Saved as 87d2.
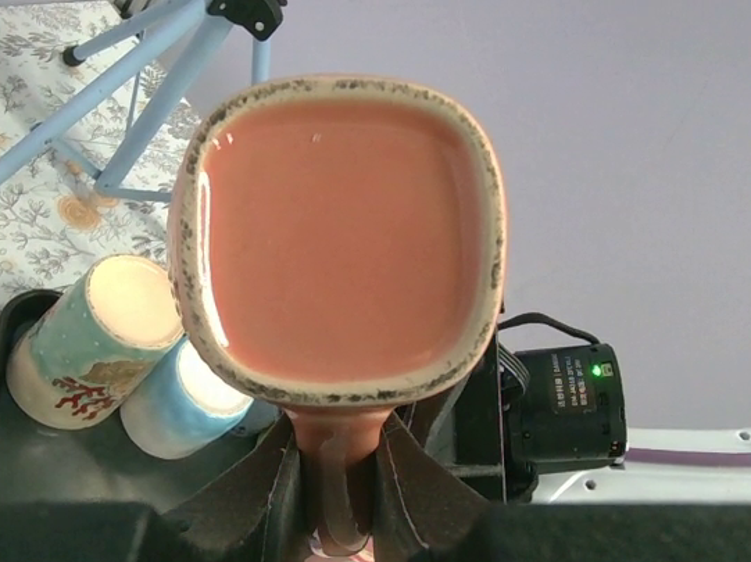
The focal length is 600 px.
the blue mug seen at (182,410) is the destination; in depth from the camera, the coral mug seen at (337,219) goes farther
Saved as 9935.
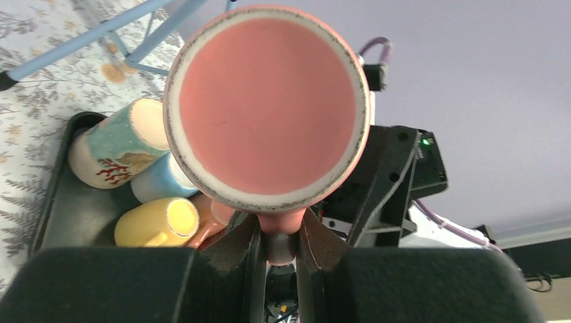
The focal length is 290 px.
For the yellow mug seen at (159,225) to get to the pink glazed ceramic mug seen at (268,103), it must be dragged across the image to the right.
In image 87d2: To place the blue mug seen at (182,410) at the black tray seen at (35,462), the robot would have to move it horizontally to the left in the image.
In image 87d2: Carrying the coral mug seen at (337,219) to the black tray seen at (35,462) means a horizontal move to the left in the frame.
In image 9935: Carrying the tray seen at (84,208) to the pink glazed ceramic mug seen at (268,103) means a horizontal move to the right in the frame.
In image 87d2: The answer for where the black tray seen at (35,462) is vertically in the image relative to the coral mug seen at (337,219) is down.
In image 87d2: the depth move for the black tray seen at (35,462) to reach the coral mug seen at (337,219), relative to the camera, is closer
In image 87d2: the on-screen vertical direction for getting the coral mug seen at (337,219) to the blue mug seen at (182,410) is down
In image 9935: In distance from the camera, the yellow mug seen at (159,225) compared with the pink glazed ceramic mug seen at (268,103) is farther.
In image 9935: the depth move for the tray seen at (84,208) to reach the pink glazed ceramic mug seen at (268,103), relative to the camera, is closer
